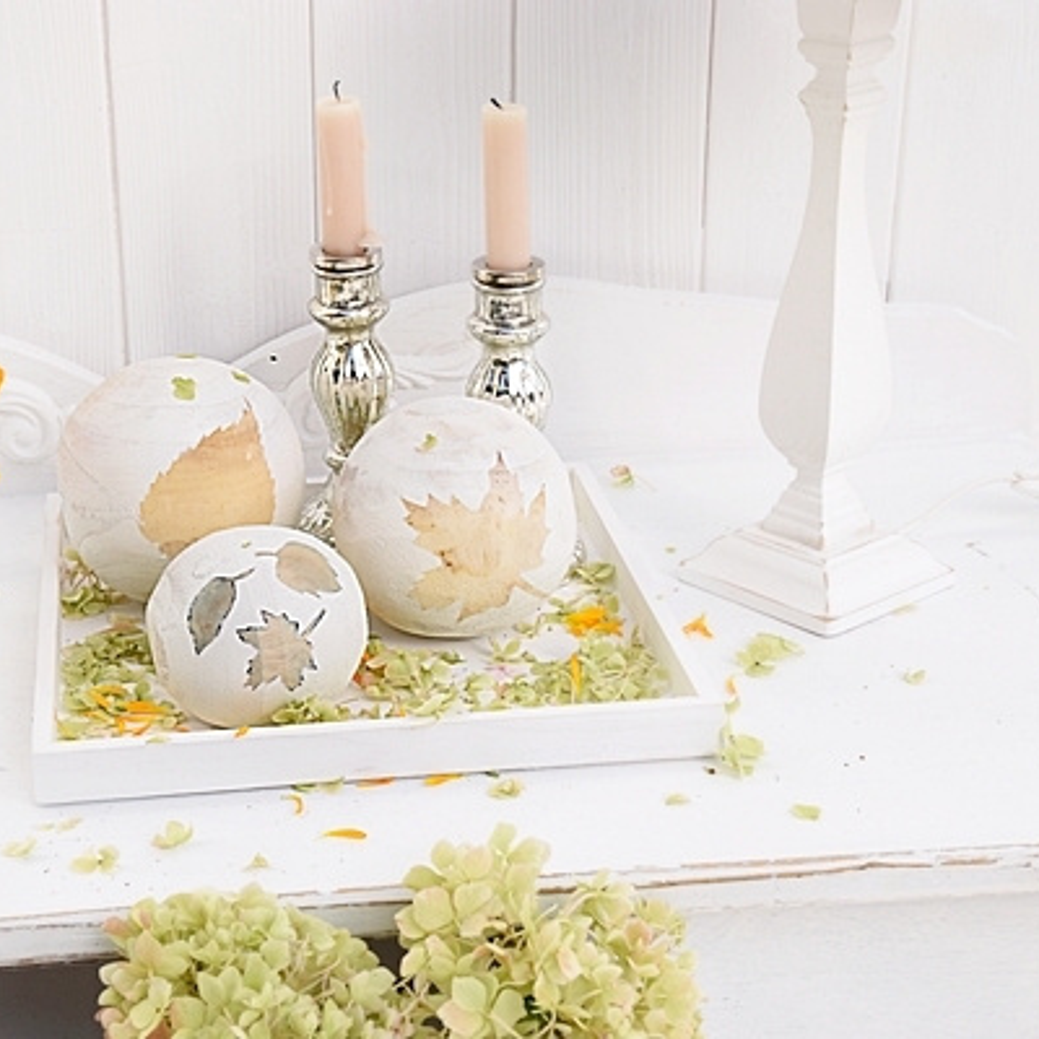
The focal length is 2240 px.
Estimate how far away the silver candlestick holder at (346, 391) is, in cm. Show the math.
Opposite edges: (342, 257), (328, 540)
Actual span ≈ 15.0 cm
Span in the image = √((342 - 328)² + (540 - 257)²) = 283 px
Depth = focal length · actual span / span in the image = 2240 · 15.0 / 283 = 118.7 cm
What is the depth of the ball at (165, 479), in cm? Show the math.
Opposite edges: (57, 479), (304, 479)
Actual span ≈ 12.3 cm
Span in the image = 304 - 57 = 247 px
Depth = focal length · actual span / span in the image = 2240 · 12.3 / 247 = 111.5 cm
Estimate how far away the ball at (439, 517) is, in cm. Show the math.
Opposite edges: (332, 517), (577, 517)
Actual span ≈ 12.0 cm
Span in the image = 577 - 332 = 245 px
Depth = focal length · actual span / span in the image = 2240 · 12.0 / 245 = 109.7 cm
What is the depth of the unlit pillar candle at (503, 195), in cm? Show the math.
Opposite edges: (505, 103), (510, 271)
Actual span ≈ 8.3 cm
Span in the image = √((510 - 505)² + (271 - 103)²) = 168 px
Depth = focal length · actual span / span in the image = 2240 · 8.3 / 168 = 110.7 cm
